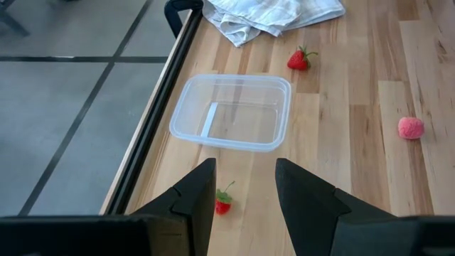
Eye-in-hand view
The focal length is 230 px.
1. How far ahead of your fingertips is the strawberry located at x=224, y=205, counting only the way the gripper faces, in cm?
16.4 cm
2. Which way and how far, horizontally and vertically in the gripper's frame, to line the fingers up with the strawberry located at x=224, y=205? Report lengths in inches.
left 0.7 in, down 5.8 in
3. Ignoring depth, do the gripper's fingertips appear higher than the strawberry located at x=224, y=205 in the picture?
yes
